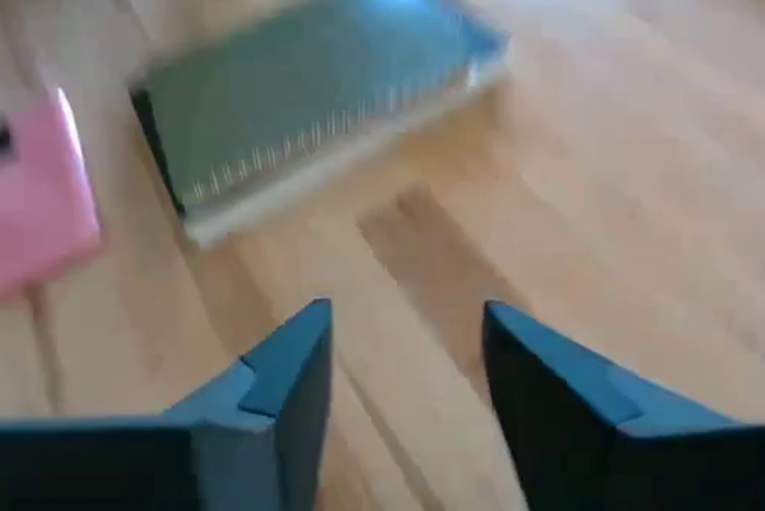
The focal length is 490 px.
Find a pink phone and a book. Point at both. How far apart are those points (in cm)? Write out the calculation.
Pink phone: at (31, 182), depth: about 30.5 cm
Book: at (276, 103), depth: about 25.9 cm
Difference in the image plane: about 16.9 cm
Depth difference = 30.5 - 25.9 = 4.6 cm
Straight-line distance = sqrt(difference in the image plane^2 + depth difference^2) = sqrt(16.9^2 + 4.6^2) = 17.5 cm
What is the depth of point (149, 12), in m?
0.377
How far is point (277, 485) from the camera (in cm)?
6.5
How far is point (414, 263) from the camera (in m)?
0.237
